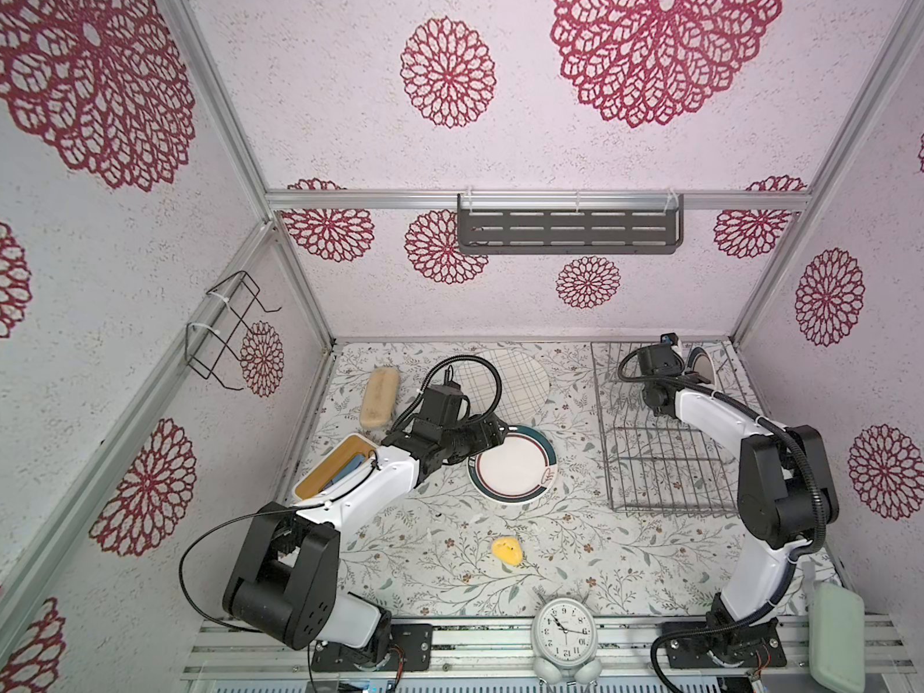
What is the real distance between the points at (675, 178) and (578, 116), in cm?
25.4
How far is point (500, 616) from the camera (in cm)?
79.4
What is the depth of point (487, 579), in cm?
83.4
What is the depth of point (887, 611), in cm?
79.9
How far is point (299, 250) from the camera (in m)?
1.044
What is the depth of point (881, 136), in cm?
79.9
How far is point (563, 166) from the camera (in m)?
0.907
